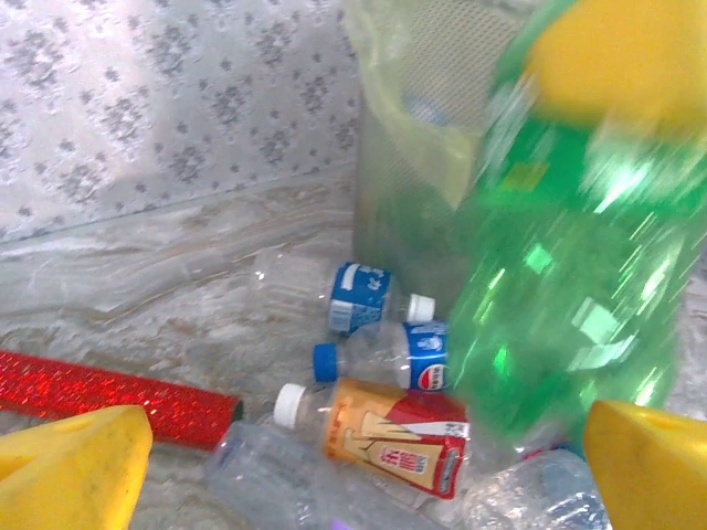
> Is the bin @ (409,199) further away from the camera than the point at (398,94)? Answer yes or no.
yes
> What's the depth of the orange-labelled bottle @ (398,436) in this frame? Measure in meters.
That's 0.272 meters.
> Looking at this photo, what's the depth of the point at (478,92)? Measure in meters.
It's about 0.246 meters away.
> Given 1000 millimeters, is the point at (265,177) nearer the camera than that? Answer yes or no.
yes
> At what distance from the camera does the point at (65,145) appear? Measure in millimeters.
About 437 millimeters.
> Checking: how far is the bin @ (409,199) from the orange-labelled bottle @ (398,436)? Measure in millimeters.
Looks like 174 millimeters.
